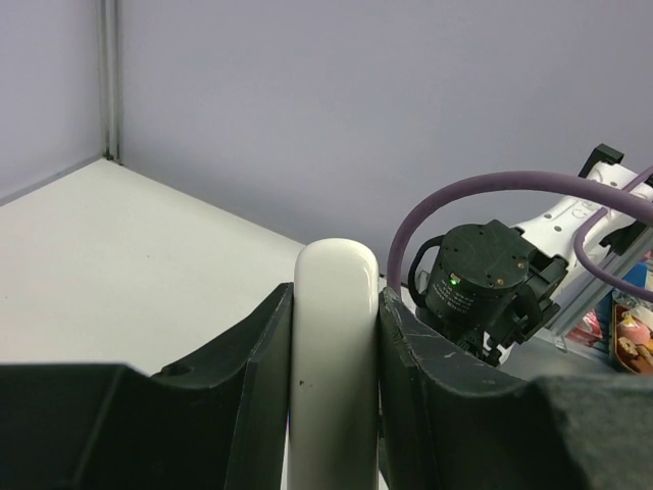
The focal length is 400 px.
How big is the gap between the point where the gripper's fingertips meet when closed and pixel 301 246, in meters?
0.650

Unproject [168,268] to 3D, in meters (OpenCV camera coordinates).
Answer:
(-0.265, 0.038, 0.646)

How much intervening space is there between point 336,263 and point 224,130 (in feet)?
2.400

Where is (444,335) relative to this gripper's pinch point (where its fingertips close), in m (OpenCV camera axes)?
(0.079, 0.045, 0.134)

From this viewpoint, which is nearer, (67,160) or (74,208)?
(74,208)

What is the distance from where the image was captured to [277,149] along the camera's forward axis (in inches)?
30.65

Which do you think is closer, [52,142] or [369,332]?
[369,332]

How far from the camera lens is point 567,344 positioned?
31.60 inches

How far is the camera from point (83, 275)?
58.6 cm

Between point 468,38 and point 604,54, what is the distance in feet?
0.626

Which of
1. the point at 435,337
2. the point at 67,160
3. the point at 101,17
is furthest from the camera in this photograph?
the point at 67,160

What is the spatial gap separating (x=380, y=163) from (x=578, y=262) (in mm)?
433

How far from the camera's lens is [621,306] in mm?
911

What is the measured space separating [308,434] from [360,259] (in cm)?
5.4

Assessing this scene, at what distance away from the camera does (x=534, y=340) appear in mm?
786

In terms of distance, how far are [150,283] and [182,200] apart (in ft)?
0.781

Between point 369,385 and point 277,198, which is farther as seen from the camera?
point 277,198

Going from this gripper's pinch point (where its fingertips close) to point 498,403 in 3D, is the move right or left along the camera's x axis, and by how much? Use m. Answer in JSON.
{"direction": "right", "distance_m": 0.017}

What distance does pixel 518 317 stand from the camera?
322 mm

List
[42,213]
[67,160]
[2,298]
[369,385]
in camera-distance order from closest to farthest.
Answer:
[369,385] → [2,298] → [42,213] → [67,160]

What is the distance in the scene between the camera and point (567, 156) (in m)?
0.649

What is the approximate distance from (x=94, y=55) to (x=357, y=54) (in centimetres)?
49.8

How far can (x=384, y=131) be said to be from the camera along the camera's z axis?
2.316 feet

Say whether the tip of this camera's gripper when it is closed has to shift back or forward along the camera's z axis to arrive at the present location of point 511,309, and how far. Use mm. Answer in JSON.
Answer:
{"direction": "forward", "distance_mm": 169}

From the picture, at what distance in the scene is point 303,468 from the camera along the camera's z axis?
114 mm

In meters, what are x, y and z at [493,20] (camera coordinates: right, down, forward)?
(0.237, -0.330, 0.579)

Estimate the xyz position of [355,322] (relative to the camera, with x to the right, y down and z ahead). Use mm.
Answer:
(7, 23, 122)
